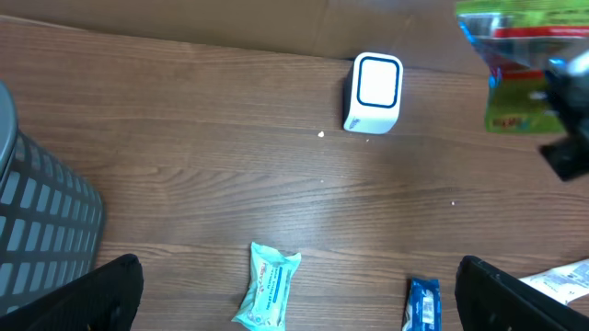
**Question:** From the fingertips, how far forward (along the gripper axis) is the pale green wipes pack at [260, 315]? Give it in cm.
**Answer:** 21.2 cm

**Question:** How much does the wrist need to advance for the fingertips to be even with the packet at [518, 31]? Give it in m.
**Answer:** 0.216 m

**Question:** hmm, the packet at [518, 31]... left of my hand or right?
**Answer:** Right

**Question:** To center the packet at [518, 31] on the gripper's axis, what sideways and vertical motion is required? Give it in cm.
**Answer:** Right: 19.7 cm, up: 6.4 cm

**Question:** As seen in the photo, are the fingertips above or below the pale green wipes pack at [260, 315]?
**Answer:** Above

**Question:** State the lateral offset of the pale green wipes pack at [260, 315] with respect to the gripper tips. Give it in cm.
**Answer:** Left: 4.8 cm

